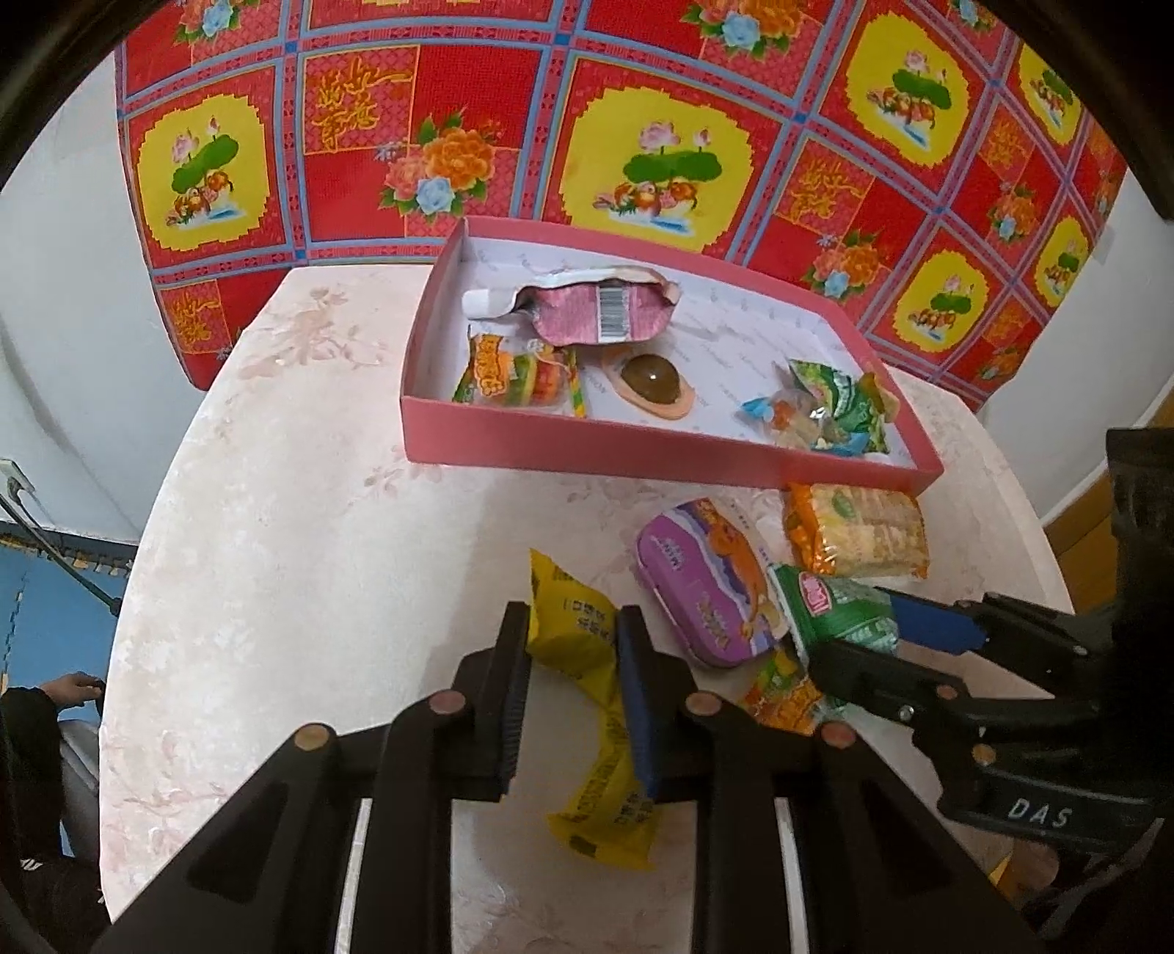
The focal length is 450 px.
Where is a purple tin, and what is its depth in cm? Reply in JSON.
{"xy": [703, 558], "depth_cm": 14.4}
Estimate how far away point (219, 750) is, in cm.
8.7
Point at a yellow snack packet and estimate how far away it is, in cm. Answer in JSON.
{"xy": [572, 617], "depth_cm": 11.2}
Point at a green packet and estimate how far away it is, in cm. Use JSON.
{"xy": [853, 402], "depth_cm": 20.3}
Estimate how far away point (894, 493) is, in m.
0.19
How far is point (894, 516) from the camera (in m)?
0.17
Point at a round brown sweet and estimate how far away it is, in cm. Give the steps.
Position in the image: (650, 376)
Edge pixels: (632, 357), (676, 400)
Size in pixels = sqrt((676 - 632)^2 + (400 - 357)^2) = 62 px
Actual size: about 2.8 cm
Distance from the camera = focal length * actual size / size in pixels = 450 * 2.8 / 62 = 20.3 cm
